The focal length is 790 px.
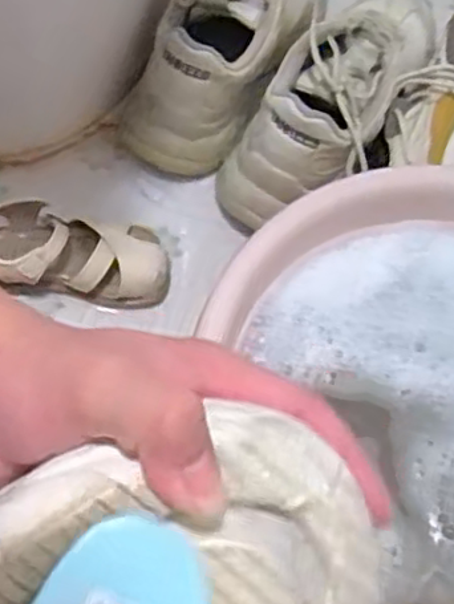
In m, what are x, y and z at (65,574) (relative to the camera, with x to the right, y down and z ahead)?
(-0.046, 0.075, 0.230)

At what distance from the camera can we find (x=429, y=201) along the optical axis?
558 millimetres

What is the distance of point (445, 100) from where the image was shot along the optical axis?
25.45 inches

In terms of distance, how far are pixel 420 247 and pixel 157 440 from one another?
376mm

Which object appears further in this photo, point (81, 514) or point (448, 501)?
point (448, 501)

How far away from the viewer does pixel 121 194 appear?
2.225 ft

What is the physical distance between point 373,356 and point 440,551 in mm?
118

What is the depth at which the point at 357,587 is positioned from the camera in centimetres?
27.8

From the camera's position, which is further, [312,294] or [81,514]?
[312,294]

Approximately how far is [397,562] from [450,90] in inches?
14.57

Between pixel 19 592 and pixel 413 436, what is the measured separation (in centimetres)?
32.4

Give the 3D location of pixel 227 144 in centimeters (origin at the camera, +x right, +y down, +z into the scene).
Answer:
(0.1, -14.2, 70.0)

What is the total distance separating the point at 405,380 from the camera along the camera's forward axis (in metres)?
0.52

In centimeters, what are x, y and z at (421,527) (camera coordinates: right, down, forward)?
(11.2, 12.9, 49.3)

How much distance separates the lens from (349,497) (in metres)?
0.28

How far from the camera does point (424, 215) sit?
567 mm

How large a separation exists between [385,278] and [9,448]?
335mm

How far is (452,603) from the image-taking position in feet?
1.57

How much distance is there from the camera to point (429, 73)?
653mm

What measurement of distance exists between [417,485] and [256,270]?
166 mm
